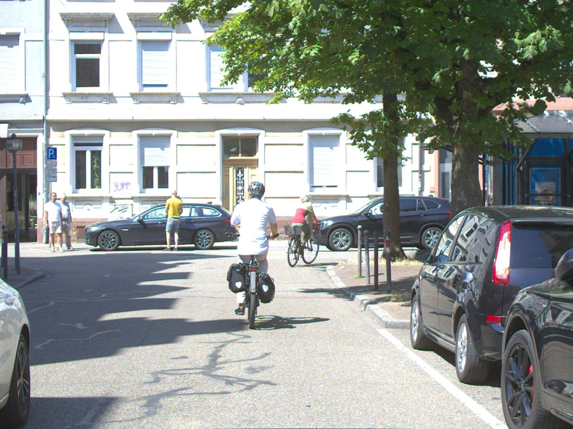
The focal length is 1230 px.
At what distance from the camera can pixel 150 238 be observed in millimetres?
38598

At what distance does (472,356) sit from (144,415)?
129 inches

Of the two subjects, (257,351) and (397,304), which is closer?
(257,351)

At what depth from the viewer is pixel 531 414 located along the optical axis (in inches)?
324

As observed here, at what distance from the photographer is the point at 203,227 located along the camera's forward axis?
38798 mm

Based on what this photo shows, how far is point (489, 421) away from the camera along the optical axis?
8.96 m

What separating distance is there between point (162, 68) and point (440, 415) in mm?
35427

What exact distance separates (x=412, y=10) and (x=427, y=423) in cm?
951

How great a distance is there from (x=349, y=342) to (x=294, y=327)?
1717 mm

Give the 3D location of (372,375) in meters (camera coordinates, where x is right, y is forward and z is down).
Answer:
(0.79, 11.28, 1.47)

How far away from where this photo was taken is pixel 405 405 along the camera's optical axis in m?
9.53

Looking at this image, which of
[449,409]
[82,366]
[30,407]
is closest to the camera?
[30,407]

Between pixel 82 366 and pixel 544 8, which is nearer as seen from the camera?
pixel 82 366

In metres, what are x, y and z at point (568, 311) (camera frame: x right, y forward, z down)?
(1.70, 7.39, 0.58)

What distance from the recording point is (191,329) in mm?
15334

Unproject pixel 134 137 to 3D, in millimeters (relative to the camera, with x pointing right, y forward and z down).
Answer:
(-5356, 43428, -2710)

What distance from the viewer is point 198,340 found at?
14.1 metres

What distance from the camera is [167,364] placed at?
1209cm

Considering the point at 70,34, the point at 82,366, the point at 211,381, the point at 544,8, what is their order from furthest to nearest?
the point at 70,34, the point at 544,8, the point at 82,366, the point at 211,381

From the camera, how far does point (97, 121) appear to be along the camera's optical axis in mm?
43324

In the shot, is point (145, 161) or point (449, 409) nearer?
point (449, 409)

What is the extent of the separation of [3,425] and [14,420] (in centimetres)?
26

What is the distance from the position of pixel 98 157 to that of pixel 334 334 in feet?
97.2
